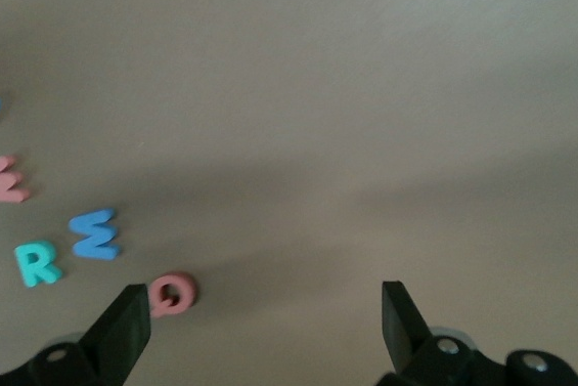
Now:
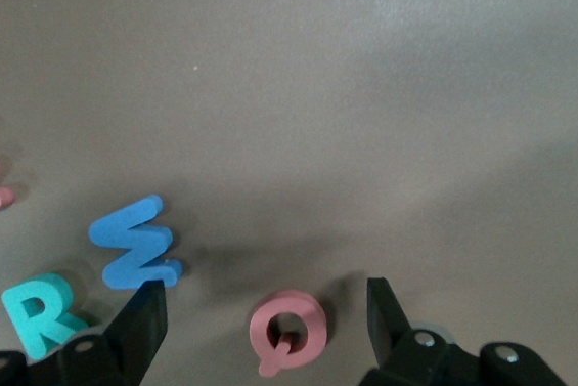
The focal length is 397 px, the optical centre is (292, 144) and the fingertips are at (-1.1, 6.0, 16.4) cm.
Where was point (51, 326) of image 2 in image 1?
[41, 270]
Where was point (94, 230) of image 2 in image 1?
[72, 223]
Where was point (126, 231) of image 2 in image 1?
[89, 226]
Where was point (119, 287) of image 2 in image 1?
[82, 254]
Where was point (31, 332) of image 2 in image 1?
[29, 272]
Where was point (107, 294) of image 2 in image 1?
[75, 257]
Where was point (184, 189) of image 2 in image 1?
[128, 205]
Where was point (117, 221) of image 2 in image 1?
[85, 220]
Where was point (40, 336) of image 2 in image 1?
[34, 275]
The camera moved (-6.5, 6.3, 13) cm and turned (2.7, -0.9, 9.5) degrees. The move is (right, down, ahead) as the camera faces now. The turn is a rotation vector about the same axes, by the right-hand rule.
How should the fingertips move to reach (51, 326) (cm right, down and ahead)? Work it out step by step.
Match in image 1: (41, 270)
Lens distortion: small, but there's too little parallax to triangulate reliably
Depth by eye ≈ 16.9 cm
Right of the camera ≈ -10.4 cm
Down from the camera ≈ 7.8 cm
From the fingertips = (right, down, depth) - fingertips = (-10.4, 7.8, 16.9) - (-1.1, 6.0, 16.4) = (-9.3, 1.8, 0.5) cm
Between the fingers? no
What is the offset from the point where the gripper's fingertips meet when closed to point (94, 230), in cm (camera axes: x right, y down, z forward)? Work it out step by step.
Match in image 1: (72, 223)
Lens distortion: small
Corrected for the turn = (72, 223) rotated by (-2.7, 0.9, -9.5) degrees = (95, 277)
Shift in y = 277 - 230 = 47 px
Pixels from centre = 277 - 144 = 133 px
Depth = (focal length · move down - pixels from centre · move ahead) / shift = (397 · 6.3 - 133 · 13) / 47 = (2501.1 - 1729) / 47 = 772.1 / 47 = 16.4 cm
Right of the camera = (x - centre x) · depth / focal length = (94 - 292) · 16.4 / 397 = -8.2 cm
Down from the camera = (y - centre y) · depth / focal length = (230 - 144) · 16.4 / 397 = 3.6 cm
From the fingertips = (right, down, depth) - fingertips = (-8.2, 3.6, 16.4) - (-1.1, 6.0, 16.4) = (-7.1, -2.4, 0.0) cm
Between the fingers? no
